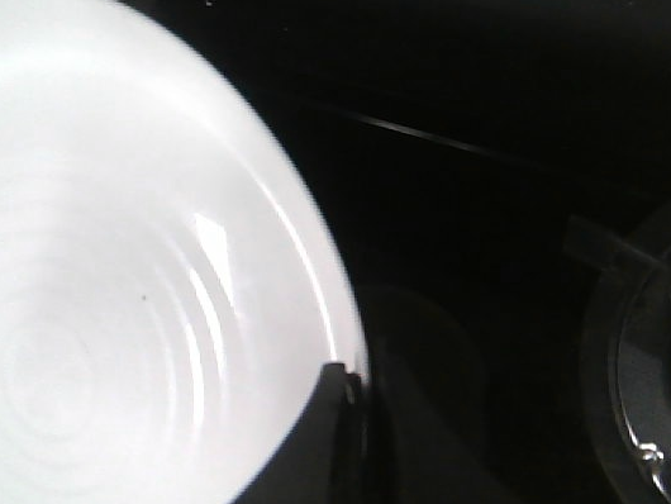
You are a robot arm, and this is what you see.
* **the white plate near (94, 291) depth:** 0.14 meters.
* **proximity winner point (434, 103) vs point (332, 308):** Point (332, 308).
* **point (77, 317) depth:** 0.14 meters.
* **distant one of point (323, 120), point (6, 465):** Point (323, 120).
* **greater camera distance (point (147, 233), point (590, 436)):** Point (590, 436).
